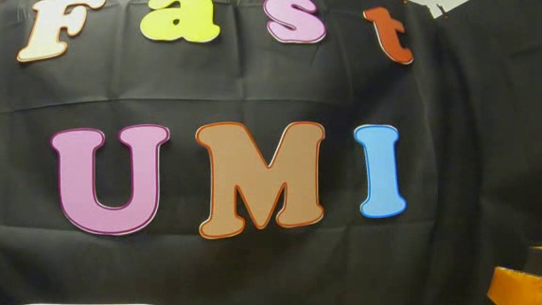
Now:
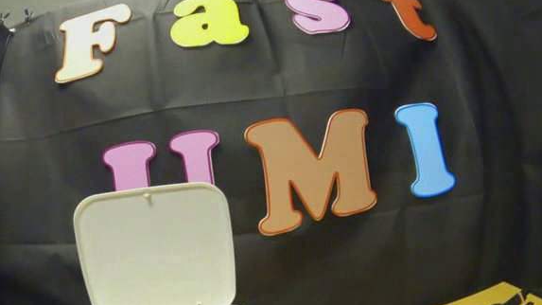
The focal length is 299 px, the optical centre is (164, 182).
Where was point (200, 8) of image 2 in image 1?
[175, 3]
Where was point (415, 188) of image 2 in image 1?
[364, 207]
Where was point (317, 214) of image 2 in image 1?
[260, 223]
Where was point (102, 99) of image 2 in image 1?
[60, 82]
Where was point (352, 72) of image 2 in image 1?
[317, 85]
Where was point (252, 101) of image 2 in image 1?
[209, 102]
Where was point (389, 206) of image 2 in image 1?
[335, 223]
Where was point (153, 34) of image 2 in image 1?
[123, 23]
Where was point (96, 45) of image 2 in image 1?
[64, 28]
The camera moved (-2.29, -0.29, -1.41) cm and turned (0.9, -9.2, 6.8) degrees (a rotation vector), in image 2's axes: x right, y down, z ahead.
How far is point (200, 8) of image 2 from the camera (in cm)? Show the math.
Same point in image 1: (175, 3)
Lens distortion: too large to triangulate
Depth ≈ 74.2 cm
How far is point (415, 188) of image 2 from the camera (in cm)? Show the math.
Same point in image 1: (364, 207)
Lens distortion: too large to triangulate
Depth ≈ 55.9 cm
